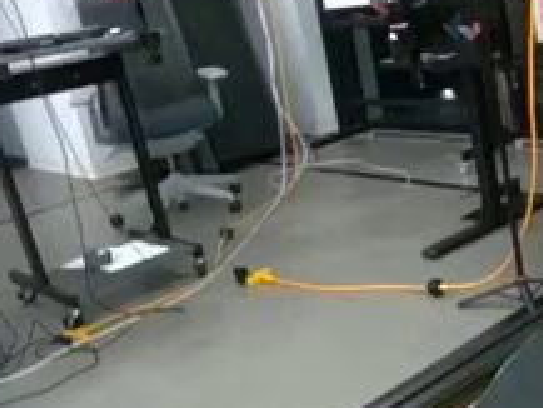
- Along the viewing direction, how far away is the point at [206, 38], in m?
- 4.276m
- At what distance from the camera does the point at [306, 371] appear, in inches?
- 90.2in
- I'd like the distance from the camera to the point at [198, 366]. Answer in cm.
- 250.7cm
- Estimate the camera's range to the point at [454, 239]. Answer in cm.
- 292.6cm
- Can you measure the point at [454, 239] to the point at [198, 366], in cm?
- 102.2cm
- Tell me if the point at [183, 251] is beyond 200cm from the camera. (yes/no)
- Yes
